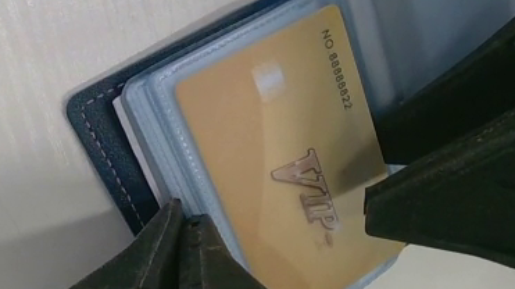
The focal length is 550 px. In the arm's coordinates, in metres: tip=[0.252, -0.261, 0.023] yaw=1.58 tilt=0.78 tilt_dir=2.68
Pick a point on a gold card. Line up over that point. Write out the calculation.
Gold card: at (276, 116)
Going straight down, the gripper lands at: (166, 216)
Error right in the image: about 0.028 m
Error up in the image: about 0.030 m
Image right, in the arm's axes = (cos(yaw), sin(yaw)) = (cos(1.58), sin(1.58)) = (-0.009, 1.000)
Image up, in the arm's axes = (-sin(yaw), cos(yaw)) = (-1.000, -0.009)
Move = error right * image right + error up * image up = 0.028 * (-0.009, 1.000) + 0.030 * (-1.000, -0.009) = (-0.030, 0.028) m
Goal = tip + move = (0.252, -0.261) + (-0.030, 0.028) = (0.222, -0.233) m
Length of the move = sqrt((-0.030)^2 + 0.028^2) = 0.041 m
Lined up before moving (within 0.02 m)? 0.041 >= 0.02, so no
